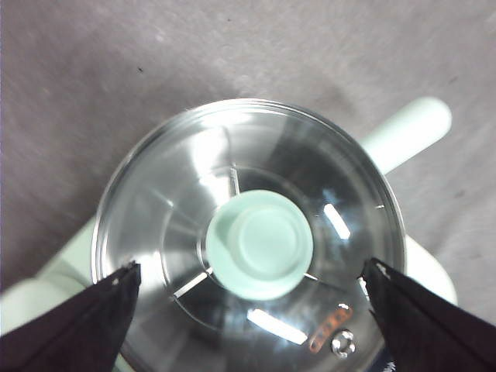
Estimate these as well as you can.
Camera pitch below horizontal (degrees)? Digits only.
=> 78
